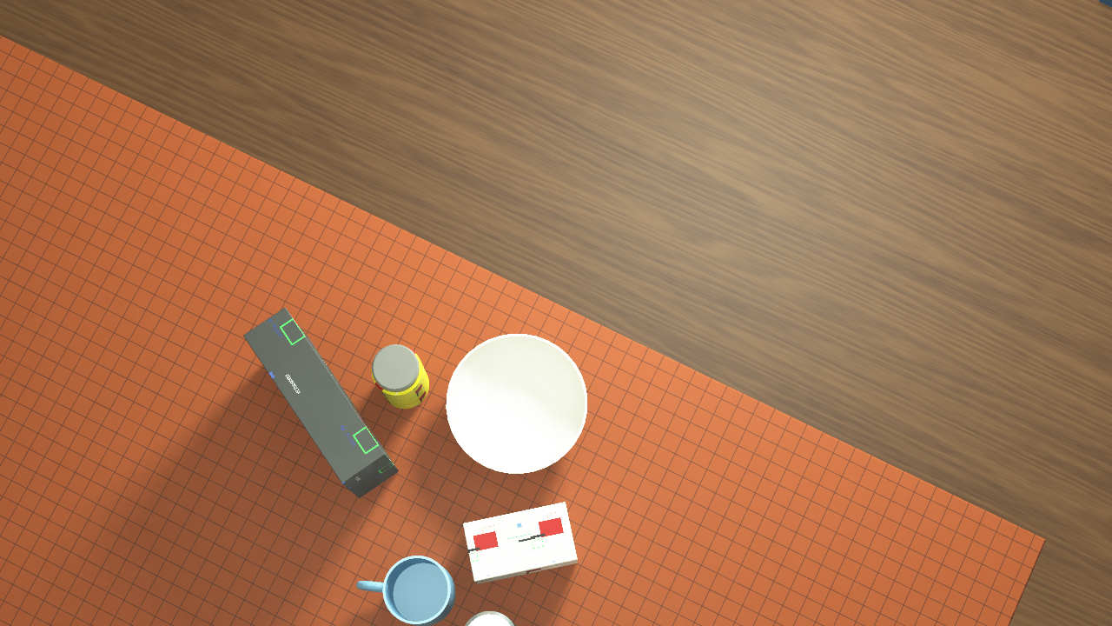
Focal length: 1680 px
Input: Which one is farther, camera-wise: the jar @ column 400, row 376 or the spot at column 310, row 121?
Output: The spot at column 310, row 121.
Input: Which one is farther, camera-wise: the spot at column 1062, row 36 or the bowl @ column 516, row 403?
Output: The spot at column 1062, row 36.
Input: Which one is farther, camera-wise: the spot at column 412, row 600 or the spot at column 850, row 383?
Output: The spot at column 850, row 383.
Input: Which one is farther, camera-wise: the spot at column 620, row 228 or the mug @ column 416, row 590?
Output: The spot at column 620, row 228.
